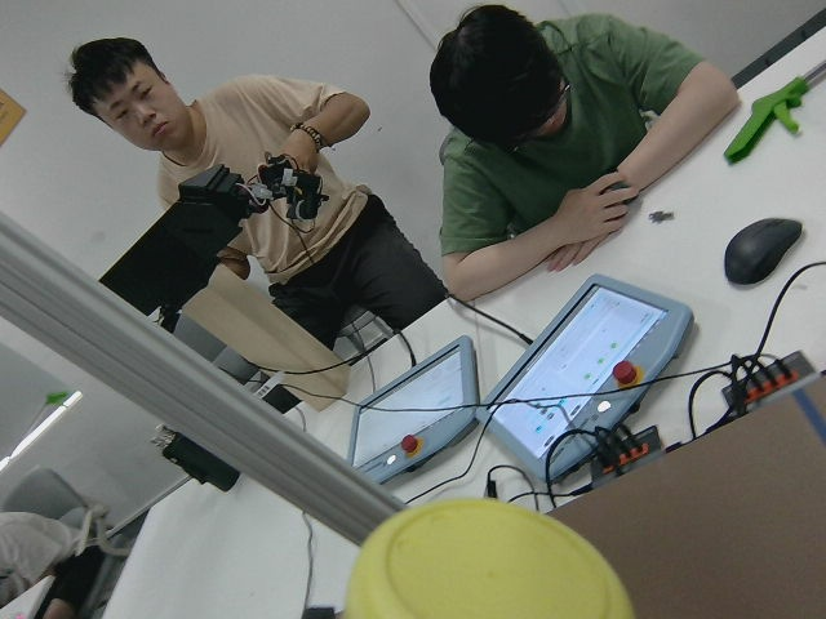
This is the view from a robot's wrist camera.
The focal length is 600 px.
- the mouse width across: 60 millimeters
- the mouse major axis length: 101 millimeters
